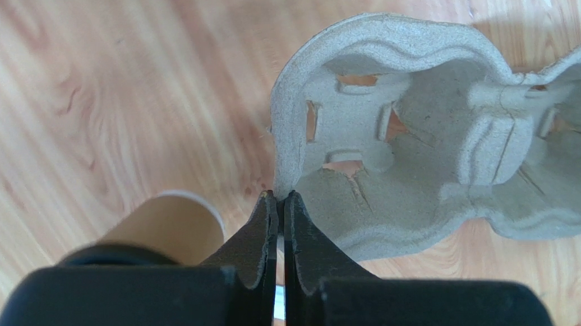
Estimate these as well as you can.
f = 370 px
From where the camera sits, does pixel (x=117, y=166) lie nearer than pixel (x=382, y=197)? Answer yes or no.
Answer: no
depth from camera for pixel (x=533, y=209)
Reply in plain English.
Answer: Estimated at 182 millimeters.
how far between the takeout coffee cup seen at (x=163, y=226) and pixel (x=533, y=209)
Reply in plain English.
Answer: ~190 millimeters
